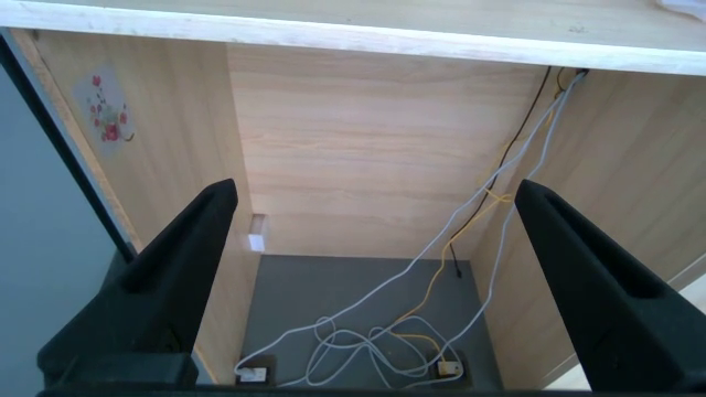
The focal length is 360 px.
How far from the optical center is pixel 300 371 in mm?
1042

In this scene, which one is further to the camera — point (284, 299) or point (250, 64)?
point (284, 299)

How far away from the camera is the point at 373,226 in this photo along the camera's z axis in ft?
3.83

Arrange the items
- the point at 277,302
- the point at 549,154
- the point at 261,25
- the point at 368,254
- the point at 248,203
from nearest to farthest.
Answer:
1. the point at 261,25
2. the point at 549,154
3. the point at 248,203
4. the point at 277,302
5. the point at 368,254

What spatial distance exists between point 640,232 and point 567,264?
2.224ft

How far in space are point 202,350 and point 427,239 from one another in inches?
29.13

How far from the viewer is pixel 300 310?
114.5 centimetres

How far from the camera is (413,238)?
47.87 inches

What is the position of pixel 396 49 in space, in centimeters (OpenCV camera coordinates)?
(3.3, -12.4, 28.5)

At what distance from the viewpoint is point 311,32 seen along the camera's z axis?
276 mm

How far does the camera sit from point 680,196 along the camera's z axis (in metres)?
0.57

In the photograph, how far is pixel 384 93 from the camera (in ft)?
2.76

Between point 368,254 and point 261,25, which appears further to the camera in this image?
point 368,254

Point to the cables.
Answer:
(385, 330)

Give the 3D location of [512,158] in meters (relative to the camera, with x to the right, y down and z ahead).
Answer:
(0.410, -0.138, 0.967)

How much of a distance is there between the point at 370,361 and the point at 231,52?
86.5cm

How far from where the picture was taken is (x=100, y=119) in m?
0.39

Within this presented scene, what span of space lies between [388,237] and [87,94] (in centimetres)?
94.0
